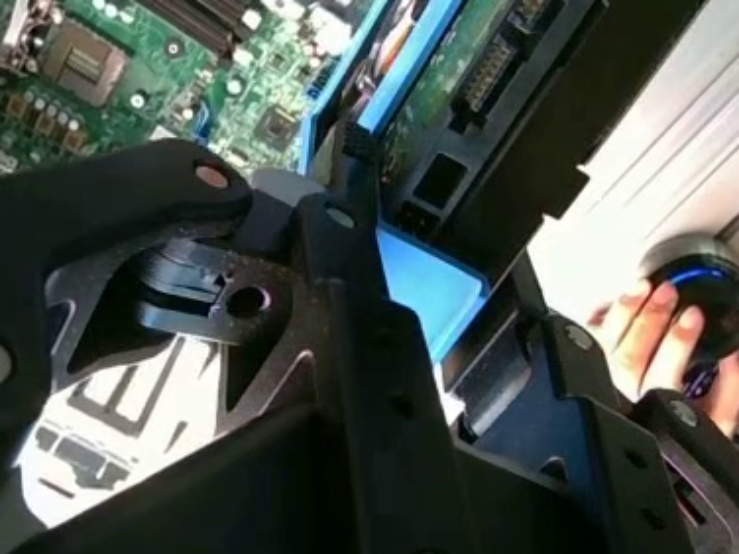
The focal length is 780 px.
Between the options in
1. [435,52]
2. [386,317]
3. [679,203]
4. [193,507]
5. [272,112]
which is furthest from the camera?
[679,203]

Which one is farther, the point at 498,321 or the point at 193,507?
the point at 498,321

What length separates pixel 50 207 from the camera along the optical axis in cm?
8.8

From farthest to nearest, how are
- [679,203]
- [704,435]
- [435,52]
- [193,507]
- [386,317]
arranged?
[679,203] → [435,52] → [704,435] → [386,317] → [193,507]

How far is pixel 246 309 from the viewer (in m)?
0.114

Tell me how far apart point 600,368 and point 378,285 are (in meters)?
0.042

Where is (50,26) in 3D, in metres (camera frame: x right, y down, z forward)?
(-0.179, -0.140, 0.428)

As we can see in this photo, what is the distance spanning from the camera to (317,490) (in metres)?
0.077

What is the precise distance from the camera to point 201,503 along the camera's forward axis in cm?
6.9

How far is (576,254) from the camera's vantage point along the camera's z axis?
0.496m

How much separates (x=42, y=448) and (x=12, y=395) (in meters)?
0.360

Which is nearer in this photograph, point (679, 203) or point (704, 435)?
point (704, 435)

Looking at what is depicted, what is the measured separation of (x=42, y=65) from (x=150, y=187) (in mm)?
391

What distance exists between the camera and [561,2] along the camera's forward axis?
0.385 ft

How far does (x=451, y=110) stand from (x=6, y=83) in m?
0.401

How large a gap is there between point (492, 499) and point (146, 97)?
405 millimetres

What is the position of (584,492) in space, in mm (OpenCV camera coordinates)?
(26, 26, 93)

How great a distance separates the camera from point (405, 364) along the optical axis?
89 millimetres

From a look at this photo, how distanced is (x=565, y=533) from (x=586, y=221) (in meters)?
0.416

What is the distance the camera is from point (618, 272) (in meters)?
0.500

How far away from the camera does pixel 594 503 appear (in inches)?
3.52

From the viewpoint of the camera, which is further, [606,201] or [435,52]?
[606,201]

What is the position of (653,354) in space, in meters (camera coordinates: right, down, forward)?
(0.168, 0.046, 0.461)
